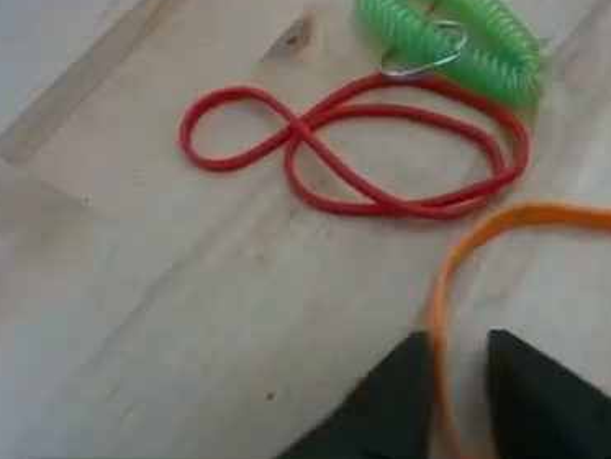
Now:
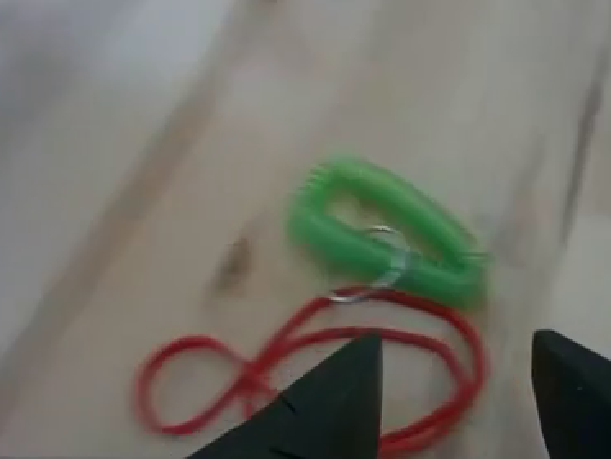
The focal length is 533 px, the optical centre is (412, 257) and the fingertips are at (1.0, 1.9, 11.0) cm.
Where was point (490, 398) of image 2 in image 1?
[527, 186]
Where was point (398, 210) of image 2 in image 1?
[466, 8]
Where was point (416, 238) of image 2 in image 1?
[479, 36]
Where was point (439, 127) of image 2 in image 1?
out of view
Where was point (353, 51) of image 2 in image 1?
out of view
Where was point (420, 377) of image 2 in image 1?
[461, 160]
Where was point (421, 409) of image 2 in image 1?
[457, 183]
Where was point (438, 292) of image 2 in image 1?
[491, 91]
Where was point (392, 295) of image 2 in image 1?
[445, 85]
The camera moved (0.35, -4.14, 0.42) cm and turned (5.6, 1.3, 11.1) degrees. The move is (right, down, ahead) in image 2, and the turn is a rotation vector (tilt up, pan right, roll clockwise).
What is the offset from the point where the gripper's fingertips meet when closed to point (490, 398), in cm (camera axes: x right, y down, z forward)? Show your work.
In image 1: (527, 186)
Lens distortion: small
Corrected for the turn = (527, 186) rotated by (-5.6, -1.3, -11.1) degrees = (503, 219)
Shift in y = 219 - 398 = -179 px
Pixels from centre = 219 - 257 = -38 px
Depth = (focal length * move down - pixels from centre * move ahead) / shift = (533 * (-4.14) - (-38) * 0.42) / (-179) = (-2206.62 - (-15.96)) / (-179) = -2190.66 / (-179) = 12.2 cm
Right of the camera = (x - centre x) * depth / focal length = (490 - 412) * 12.2 / 533 = 1.8 cm
Down from the camera = (y - centre y) * depth / focal length = (398 - 257) * 12.2 / 533 = 3.2 cm
Offset = (right, down, depth) - fingertips = (1.8, 3.2, 12.2) - (1.0, 1.9, 11.0) = (0.8, 1.3, 1.2) cm
Between the fingers? maybe
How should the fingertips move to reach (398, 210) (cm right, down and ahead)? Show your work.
In image 1: (466, 8)
Lens distortion: small
Corrected for the turn = (466, 8) rotated by (-5.6, -1.3, -11.1) degrees = (410, 65)
Shift in y = 65 - 210 = -145 px
Pixels from centre = 65 - 257 = -192 px
Depth = (focal length * move down - pixels from centre * move ahead) / shift = (533 * (-4.14) - (-192) * 0.42) / (-145) = (-2206.62 - (-80.64)) / (-145) = -2125.98 / (-145) = 14.7 cm
Right of the camera = (x - centre x) * depth / focal length = (398 - 412) * 14.7 / 533 = -0.4 cm
Down from the camera = (y - centre y) * depth / focal length = (210 - 257) * 14.7 / 533 = -1.3 cm
Offset = (right, down, depth) - fingertips = (-0.4, -1.3, 14.7) - (1.0, 1.9, 11.0) = (-1.4, -3.2, 3.7) cm
Between the fingers? no
